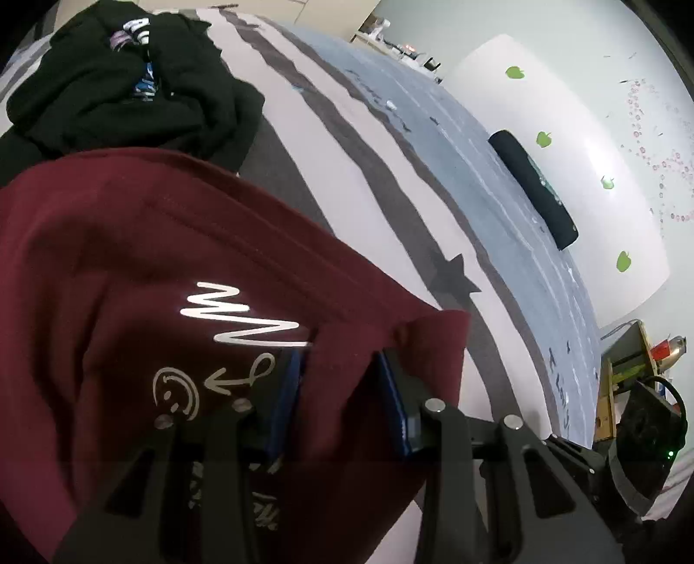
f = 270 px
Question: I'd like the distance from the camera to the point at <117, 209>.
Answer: 0.080 m.

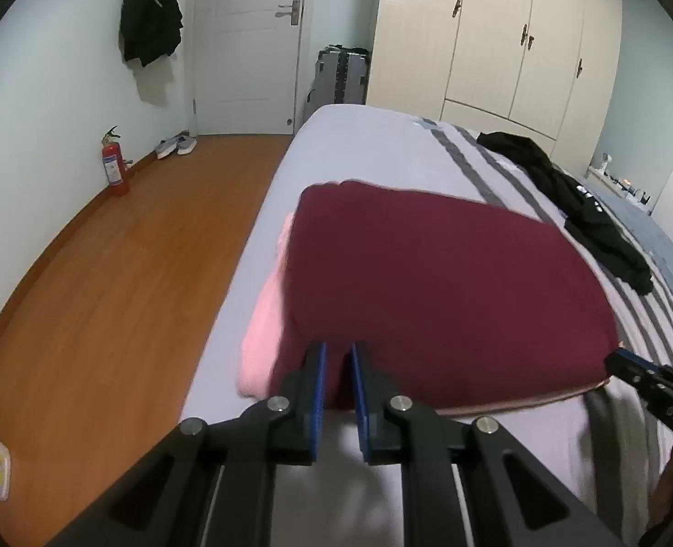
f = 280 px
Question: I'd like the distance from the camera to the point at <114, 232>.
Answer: 0.951 m.

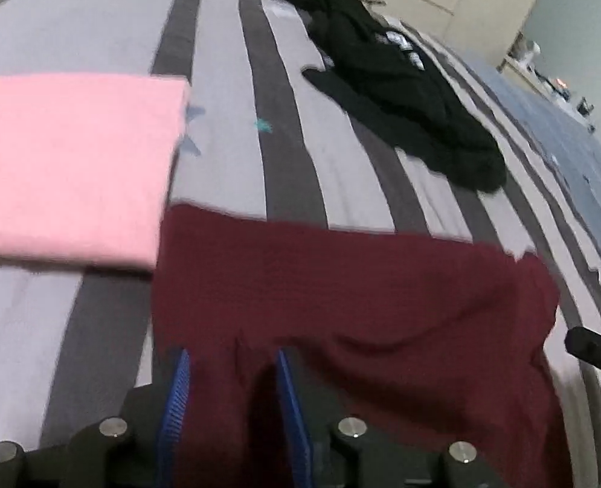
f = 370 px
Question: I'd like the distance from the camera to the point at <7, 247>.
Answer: 0.148 m.

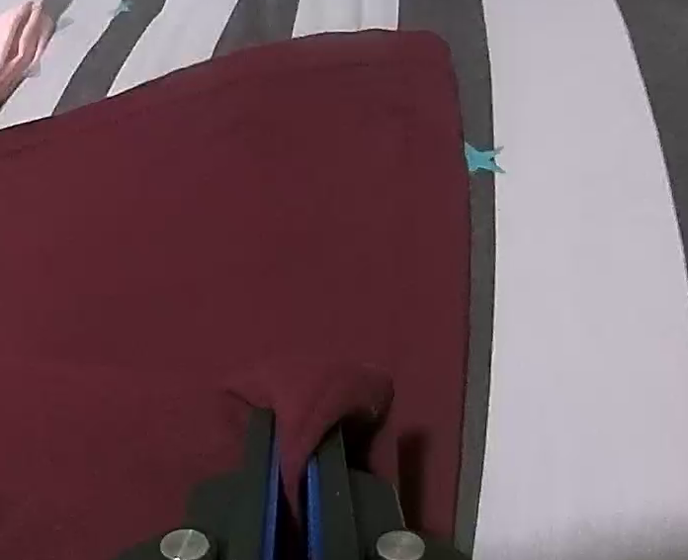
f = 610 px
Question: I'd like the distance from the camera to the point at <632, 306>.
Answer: 0.166 m.

